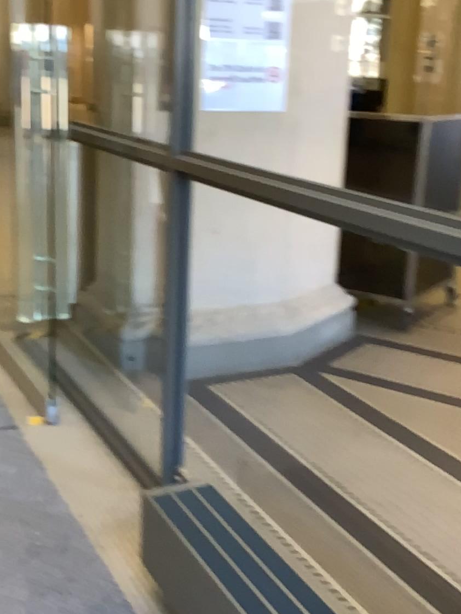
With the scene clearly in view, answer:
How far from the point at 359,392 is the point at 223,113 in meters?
1.41

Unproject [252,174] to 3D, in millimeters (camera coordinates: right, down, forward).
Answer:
(53, -320, 2127)

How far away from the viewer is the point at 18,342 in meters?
4.45

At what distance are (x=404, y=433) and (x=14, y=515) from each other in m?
1.61

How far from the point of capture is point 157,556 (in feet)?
7.48

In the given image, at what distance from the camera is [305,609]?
1879 millimetres

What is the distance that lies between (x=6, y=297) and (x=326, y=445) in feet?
7.53

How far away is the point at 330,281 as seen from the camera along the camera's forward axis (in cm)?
472

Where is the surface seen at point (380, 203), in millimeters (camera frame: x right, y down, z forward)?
(290, -202, 1713)

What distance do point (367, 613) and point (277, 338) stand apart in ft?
7.90

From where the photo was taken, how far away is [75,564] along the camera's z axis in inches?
100

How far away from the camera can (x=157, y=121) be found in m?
3.61

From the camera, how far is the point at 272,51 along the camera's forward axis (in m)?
3.98

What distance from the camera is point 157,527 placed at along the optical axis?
2.27 meters

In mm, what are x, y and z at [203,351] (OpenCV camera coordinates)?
(-127, 204, 4135)

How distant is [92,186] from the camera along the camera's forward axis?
4180 millimetres
